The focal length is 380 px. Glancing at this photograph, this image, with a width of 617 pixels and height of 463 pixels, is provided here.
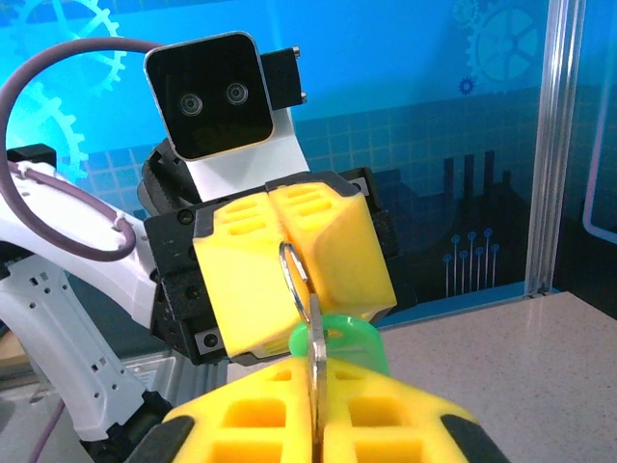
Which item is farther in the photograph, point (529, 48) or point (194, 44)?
point (529, 48)

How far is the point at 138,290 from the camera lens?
0.899 ft

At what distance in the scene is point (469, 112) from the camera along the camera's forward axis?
2.285 feet

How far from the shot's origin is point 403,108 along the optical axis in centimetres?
67.2

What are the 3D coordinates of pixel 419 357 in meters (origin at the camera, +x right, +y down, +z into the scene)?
(0.190, 0.211, 0.650)

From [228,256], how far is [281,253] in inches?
0.69

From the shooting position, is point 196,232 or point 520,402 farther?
point 520,402

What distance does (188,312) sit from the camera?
15.5cm

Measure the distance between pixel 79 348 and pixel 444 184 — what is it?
64.9 centimetres

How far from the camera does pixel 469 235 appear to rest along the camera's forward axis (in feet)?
2.581

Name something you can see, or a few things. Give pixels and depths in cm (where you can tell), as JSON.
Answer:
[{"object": "thin metal keyring", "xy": [291, 271]}, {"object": "metal key", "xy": [315, 349], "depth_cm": 6.7}]

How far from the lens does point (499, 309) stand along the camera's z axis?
748mm

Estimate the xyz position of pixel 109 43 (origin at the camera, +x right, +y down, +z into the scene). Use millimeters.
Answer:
(-105, -101, 196)

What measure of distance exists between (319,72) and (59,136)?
433 millimetres

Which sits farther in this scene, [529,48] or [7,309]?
[529,48]

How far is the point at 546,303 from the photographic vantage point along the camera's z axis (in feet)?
2.446

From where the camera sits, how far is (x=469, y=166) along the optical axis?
733 millimetres

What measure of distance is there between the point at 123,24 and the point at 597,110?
787 millimetres
